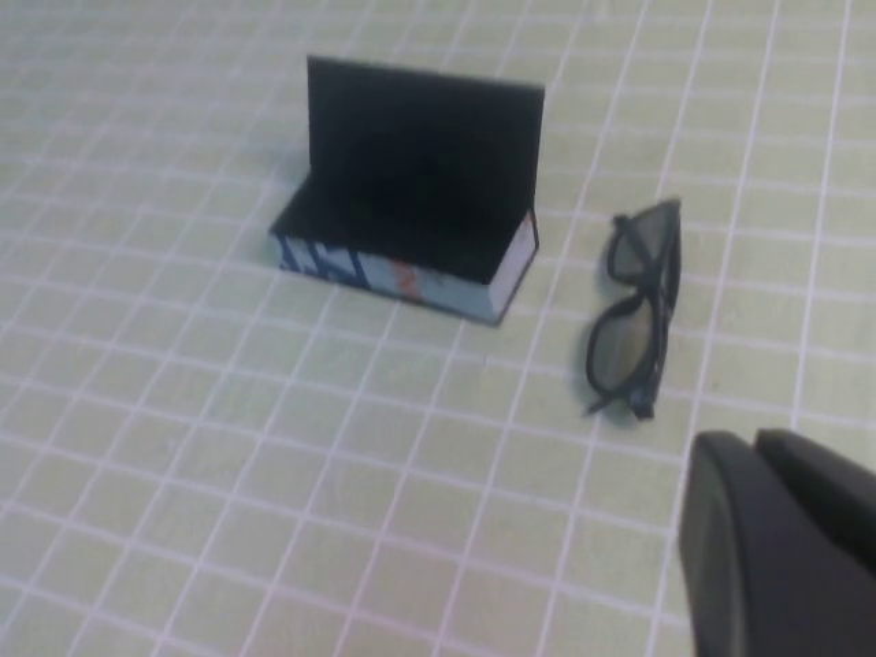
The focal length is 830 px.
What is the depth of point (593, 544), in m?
0.42
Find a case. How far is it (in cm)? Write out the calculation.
Pixel: (411, 152)
Opposite edges: (391, 297), (440, 75)
Size in the image = √((440 − 391)² + (297 − 75)²) = 227 px
True size ≈ 13.9 cm
Depth = focal length × true size / size in the image = 830 × 13.9 / 227 = 50.8 cm
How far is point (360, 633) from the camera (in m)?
0.42
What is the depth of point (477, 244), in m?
0.50
